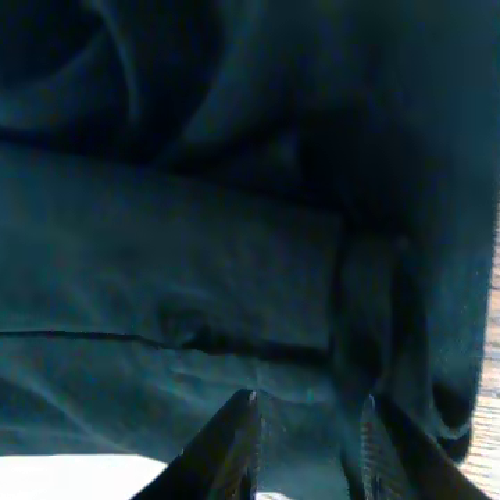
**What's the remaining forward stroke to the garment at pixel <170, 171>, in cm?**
4.2 cm

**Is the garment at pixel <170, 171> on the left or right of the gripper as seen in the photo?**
left

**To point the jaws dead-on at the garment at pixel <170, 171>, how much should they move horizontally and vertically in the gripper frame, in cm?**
left 3.6 cm, up 4.1 cm

